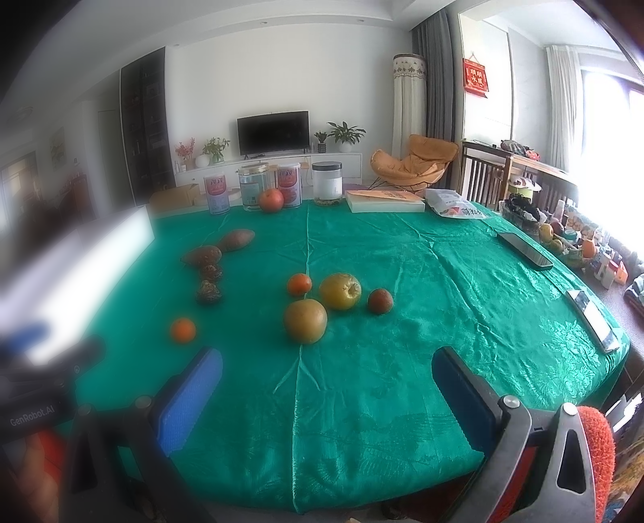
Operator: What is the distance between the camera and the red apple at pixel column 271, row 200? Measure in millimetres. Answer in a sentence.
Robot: The camera's distance to the red apple at pixel column 271, row 200 comes out to 599 mm.
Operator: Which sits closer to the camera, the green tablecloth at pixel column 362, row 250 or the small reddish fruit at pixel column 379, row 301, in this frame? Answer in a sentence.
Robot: Weighing the green tablecloth at pixel column 362, row 250 against the small reddish fruit at pixel column 379, row 301 for camera distance, the nearer is the small reddish fruit.
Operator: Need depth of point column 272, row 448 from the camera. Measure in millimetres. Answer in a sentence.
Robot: The scene depth at point column 272, row 448 is 169 mm.
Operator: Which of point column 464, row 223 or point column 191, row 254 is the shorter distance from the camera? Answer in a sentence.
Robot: When point column 464, row 223 and point column 191, row 254 are compared by distance to the camera, the closer is point column 191, row 254.
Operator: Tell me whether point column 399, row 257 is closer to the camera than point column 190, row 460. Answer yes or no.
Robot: No
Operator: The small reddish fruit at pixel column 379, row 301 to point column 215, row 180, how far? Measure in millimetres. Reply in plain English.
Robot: Straight-line distance, the small reddish fruit at pixel column 379, row 301 to point column 215, row 180: 555 mm.
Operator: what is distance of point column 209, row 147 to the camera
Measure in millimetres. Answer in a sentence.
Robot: The camera's distance to point column 209, row 147 comes out to 2525 mm.
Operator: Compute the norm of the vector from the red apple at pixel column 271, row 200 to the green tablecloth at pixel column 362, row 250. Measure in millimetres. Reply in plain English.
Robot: Straight-line distance, the red apple at pixel column 271, row 200 to the green tablecloth at pixel column 362, row 250: 295 mm.
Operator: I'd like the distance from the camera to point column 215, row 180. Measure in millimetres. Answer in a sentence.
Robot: Point column 215, row 180 lies at roughly 593 mm from the camera.
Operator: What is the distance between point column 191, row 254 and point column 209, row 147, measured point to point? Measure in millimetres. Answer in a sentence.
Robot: Measured in 3D, the distance from point column 191, row 254 to point column 209, row 147 is 2899 mm.
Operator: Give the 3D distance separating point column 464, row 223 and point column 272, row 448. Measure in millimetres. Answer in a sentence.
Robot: Going straight from point column 464, row 223 to point column 272, row 448 covers 631 mm.
